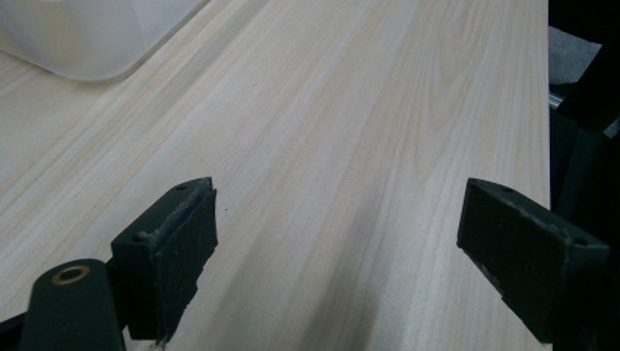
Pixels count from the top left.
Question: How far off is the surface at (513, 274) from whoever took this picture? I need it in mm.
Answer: Approximately 76 millimeters.

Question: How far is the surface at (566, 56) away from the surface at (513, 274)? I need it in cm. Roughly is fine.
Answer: Roughly 175 centimeters in a straight line.

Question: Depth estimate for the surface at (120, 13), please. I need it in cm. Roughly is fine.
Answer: It's about 13 centimeters away.

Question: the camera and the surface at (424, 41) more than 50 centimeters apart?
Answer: no

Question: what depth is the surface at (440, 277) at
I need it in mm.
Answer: About 137 millimeters from the camera.

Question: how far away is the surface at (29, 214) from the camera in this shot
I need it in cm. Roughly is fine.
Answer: Roughly 12 centimeters from the viewpoint.

